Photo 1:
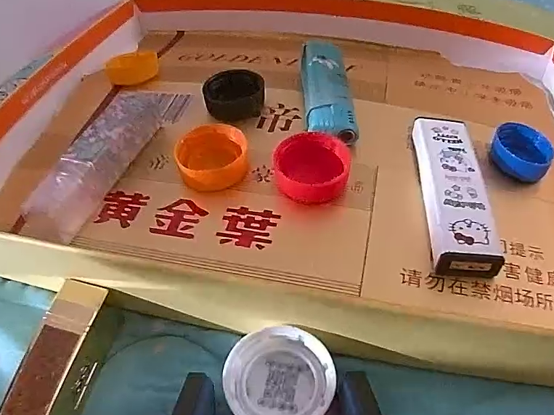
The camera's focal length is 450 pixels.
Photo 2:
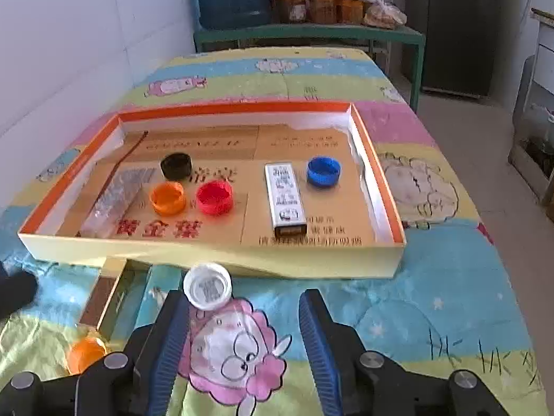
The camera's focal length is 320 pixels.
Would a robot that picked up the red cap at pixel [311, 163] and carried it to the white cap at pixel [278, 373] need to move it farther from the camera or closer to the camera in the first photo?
closer

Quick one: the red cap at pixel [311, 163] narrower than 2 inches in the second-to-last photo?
Yes

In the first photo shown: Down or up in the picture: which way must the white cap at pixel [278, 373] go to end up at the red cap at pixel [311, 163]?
up

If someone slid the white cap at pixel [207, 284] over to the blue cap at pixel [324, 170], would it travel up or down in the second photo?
up

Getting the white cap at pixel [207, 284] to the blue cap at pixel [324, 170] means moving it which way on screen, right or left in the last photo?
right

